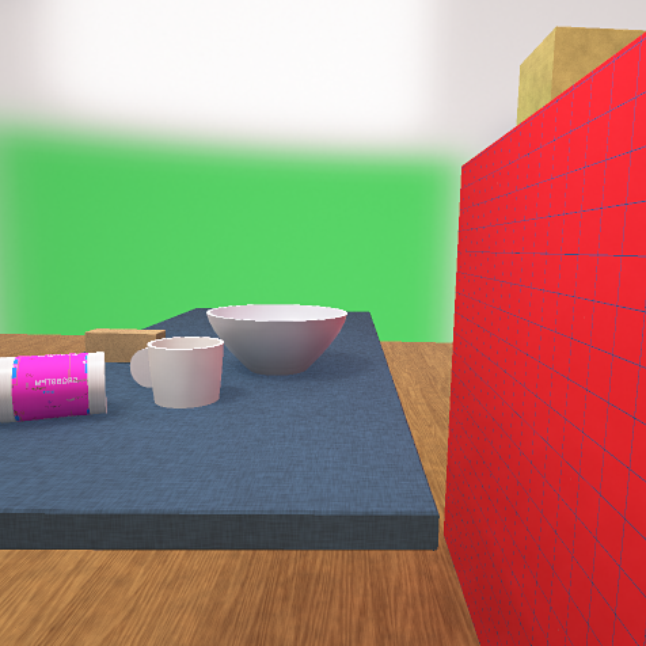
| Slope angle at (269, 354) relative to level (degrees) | 52 |
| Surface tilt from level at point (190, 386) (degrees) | 84 |
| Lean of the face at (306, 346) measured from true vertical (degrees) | 35 |
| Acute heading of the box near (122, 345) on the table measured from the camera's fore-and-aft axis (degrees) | 86 |
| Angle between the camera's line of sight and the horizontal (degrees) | 8 |
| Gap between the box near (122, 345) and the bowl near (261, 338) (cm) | 9.4 |
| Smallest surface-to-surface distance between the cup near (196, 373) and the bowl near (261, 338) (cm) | 4.7 |
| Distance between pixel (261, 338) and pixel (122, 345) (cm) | 25.7 |
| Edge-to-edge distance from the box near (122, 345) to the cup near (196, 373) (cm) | 17.3 |
